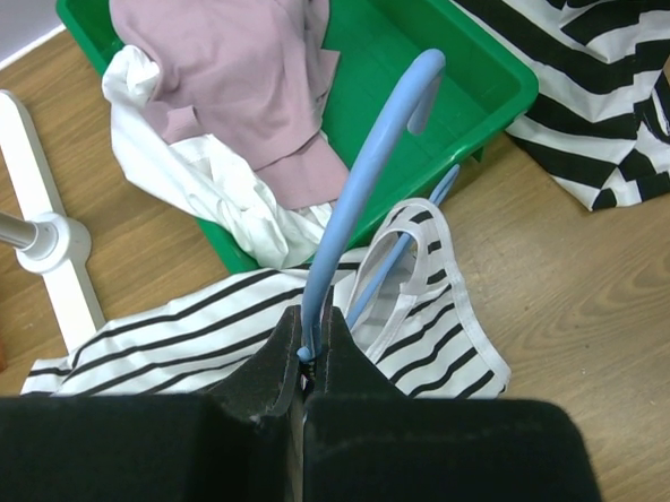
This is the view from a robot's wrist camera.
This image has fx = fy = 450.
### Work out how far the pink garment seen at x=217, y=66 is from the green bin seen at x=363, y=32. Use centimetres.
About 13.5 centimeters.

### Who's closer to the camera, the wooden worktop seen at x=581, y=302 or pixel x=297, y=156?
The wooden worktop seen at x=581, y=302.

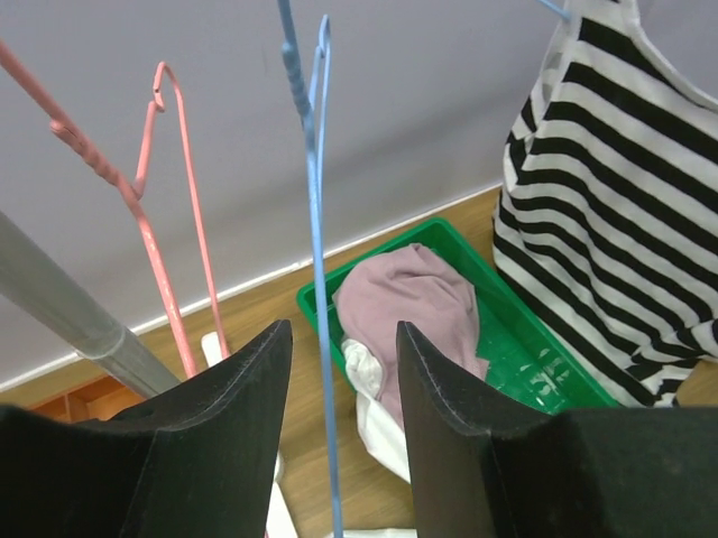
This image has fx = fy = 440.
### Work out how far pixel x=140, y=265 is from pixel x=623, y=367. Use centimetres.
About 60.7 centimeters.

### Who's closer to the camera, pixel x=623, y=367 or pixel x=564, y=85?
Pixel x=564, y=85.

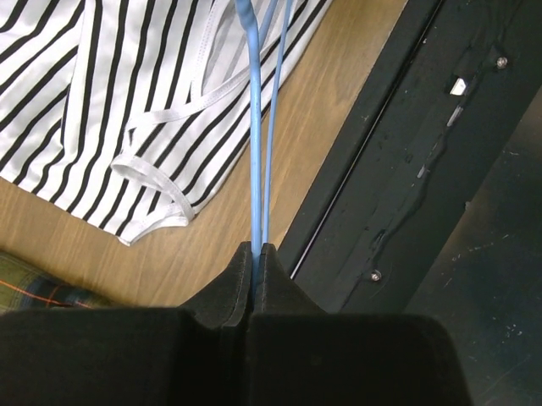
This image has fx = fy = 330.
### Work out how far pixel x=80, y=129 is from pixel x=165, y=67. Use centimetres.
About 10.5 centimeters.

